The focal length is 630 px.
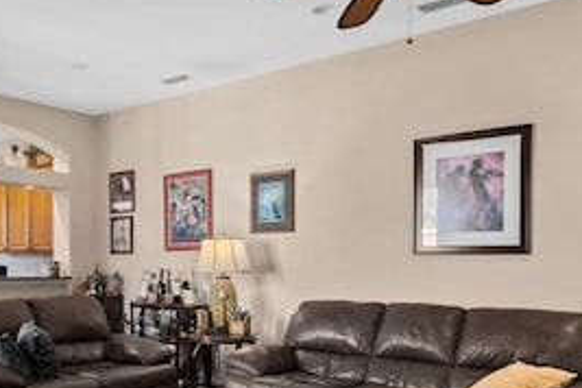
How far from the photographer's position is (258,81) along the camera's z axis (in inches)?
229

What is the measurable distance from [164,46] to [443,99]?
2.05m

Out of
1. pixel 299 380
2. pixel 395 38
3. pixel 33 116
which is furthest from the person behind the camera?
pixel 33 116

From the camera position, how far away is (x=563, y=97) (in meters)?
4.52

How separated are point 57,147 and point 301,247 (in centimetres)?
291

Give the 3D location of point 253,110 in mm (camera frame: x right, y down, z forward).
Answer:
(-366, -717, 5807)

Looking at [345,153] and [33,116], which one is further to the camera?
[33,116]

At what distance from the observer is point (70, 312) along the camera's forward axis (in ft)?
15.5

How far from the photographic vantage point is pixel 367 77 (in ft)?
17.2

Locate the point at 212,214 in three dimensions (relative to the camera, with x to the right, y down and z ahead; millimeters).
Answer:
(-754, 204, 5944)

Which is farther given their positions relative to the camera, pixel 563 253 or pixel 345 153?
pixel 345 153

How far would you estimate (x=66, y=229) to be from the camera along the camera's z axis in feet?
21.4

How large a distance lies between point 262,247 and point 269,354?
1.33 m

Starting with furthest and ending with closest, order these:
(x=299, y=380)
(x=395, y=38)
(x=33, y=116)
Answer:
1. (x=33, y=116)
2. (x=395, y=38)
3. (x=299, y=380)

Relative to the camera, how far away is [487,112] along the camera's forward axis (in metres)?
4.75

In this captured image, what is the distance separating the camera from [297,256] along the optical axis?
5425 mm

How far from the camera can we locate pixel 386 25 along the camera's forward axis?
15.8 feet

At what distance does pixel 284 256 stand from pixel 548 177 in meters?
2.02

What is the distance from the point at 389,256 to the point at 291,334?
0.95 meters

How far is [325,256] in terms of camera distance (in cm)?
529

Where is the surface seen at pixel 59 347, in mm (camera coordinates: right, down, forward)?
(-1773, 1174, 4518)

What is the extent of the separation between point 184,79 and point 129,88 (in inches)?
22.4

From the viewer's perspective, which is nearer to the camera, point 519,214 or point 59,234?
point 519,214
